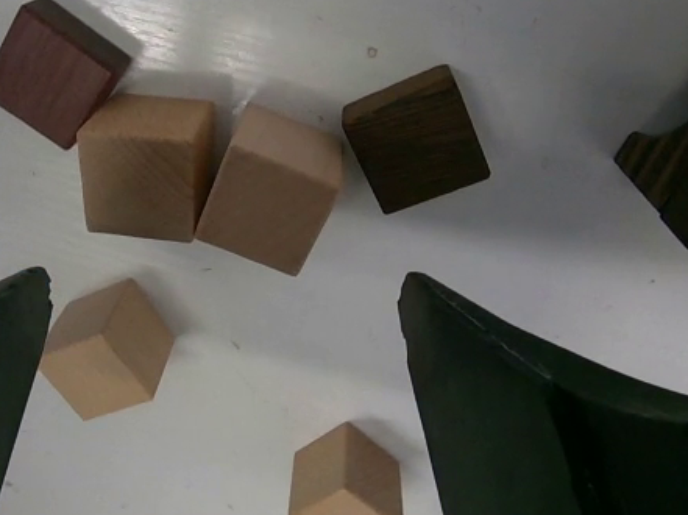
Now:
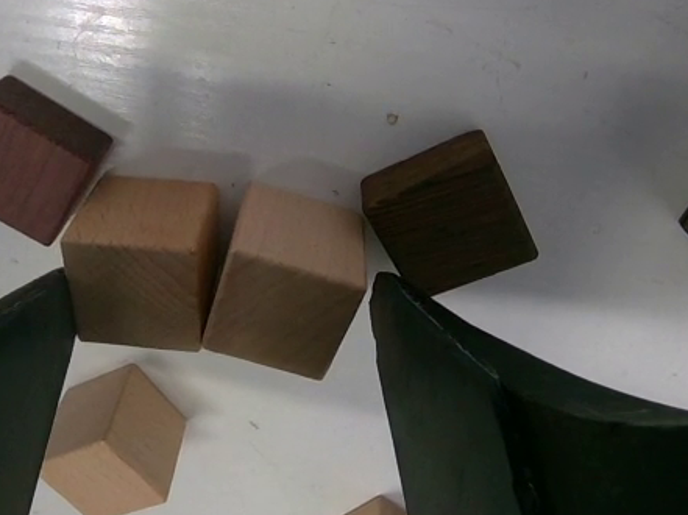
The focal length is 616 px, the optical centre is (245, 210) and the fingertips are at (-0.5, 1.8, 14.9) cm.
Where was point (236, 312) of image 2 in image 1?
[228, 204]
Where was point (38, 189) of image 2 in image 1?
[63, 95]
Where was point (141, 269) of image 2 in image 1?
[145, 159]
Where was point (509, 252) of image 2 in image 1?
[465, 170]
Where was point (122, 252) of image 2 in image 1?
[130, 143]
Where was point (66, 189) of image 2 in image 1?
[87, 97]
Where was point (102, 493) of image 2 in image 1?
[95, 389]
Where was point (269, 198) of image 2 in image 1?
[263, 115]
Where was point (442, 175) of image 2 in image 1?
[411, 96]
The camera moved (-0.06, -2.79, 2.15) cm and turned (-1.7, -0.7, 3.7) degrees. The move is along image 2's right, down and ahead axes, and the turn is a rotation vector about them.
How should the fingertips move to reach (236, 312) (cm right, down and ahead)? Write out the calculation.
In image 1: (228, 204)
Lens distortion: small
With the camera's turn undone = (228, 204) rotated by (1.7, 0.7, -3.7) degrees = (235, 187)
Disparity in y = 187 - 312 = -125 px
Pixels from centre = 187 - 210 = -23 px
Depth = (focal length · move down - pixels from centre · move ahead) / disparity = (616 · (-2.79) - (-23) · 2.15) / (-125) = (-1718.64 - (-49.45)) / (-125) = -1669.19 / (-125) = 13.4 cm
Right of the camera = (x - centre x) · depth / focal length = (236 - 245) · 13.4 / 616 = -0.2 cm
Down from the camera = (y - centre y) · depth / focal length = (312 - 210) · 13.4 / 616 = 2.2 cm
Offset = (right, down, depth) - fingertips = (-0.2, 2.2, 13.4) - (-0.5, 1.8, 14.9) = (0.3, 0.4, -1.5) cm
Is that point where the fingertips would close? yes
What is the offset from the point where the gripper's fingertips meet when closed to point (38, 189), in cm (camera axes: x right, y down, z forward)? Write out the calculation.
In image 1: (63, 95)
Lens distortion: small
With the camera's turn undone = (63, 95) rotated by (1.7, 0.7, -3.7) degrees = (63, 88)
Disparity in y = 88 - 189 = -101 px
Pixels from centre = 88 - 210 = -122 px
Depth = (focal length · move down - pixels from centre · move ahead) / disparity = (616 · (-2.79) - (-122) · 2.15) / (-101) = (-1718.64 - (-262.3)) / (-101) = -1456.34 / (-101) = 14.4 cm
Right of the camera = (x - centre x) · depth / focal length = (38 - 245) · 14.4 / 616 = -4.8 cm
Down from the camera = (y - centre y) · depth / focal length = (189 - 210) · 14.4 / 616 = -0.5 cm
Offset = (right, down, depth) - fingertips = (-4.8, -0.5, 14.4) - (-0.5, 1.8, 14.9) = (-4.3, -2.3, -0.5) cm
Is that point where the fingertips would close? no
